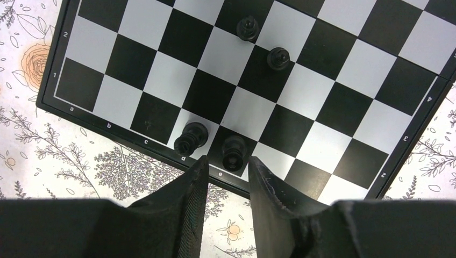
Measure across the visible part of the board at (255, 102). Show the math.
True size ≈ 30.2 cm
Edges: (37, 102), (439, 102)
Apparent size = 439 - 37 = 402 px
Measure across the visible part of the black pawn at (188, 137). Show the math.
True size ≈ 1.5 cm
Edges: (183, 131), (198, 147)
Apparent size = sqrt((198 - 183)^2 + (147 - 131)^2) = 22 px
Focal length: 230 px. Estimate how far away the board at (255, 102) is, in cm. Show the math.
Distance = focal length * true size / apparent size = 230 * 30.2 / 402 = 17.3 cm
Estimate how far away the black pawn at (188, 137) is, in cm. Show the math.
Distance = focal length * true size / apparent size = 230 * 1.5 / 22 = 15.7 cm
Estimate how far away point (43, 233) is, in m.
0.031
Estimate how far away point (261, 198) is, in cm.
8.9
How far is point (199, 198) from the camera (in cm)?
10.3
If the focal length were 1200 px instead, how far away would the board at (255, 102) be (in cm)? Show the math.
Distance = focal length * true size / apparent size = 1200 * 30.2 / 402 = 90.1 cm
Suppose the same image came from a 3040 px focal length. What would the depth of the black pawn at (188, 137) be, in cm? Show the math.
Distance = focal length * true size / apparent size = 3040 * 1.5 / 22 = 207.3 cm
